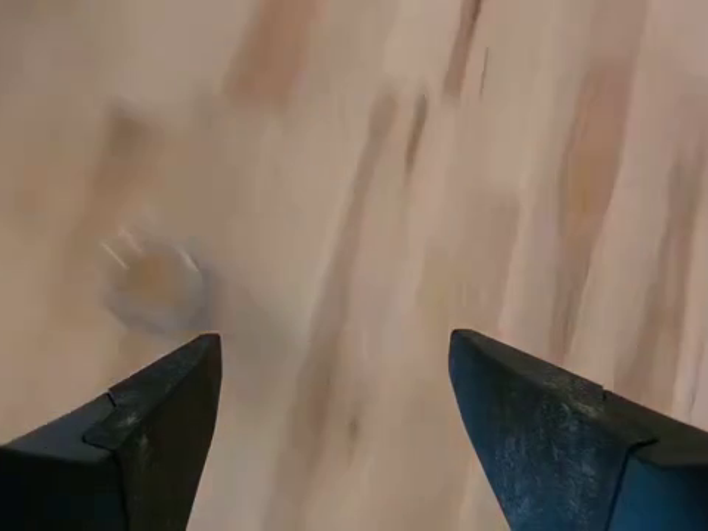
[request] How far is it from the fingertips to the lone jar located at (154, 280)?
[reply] I estimate 15.0 centimeters.
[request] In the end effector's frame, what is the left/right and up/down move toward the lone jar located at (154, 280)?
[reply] Go 7.6 centimeters to the left and 3.1 centimeters down.
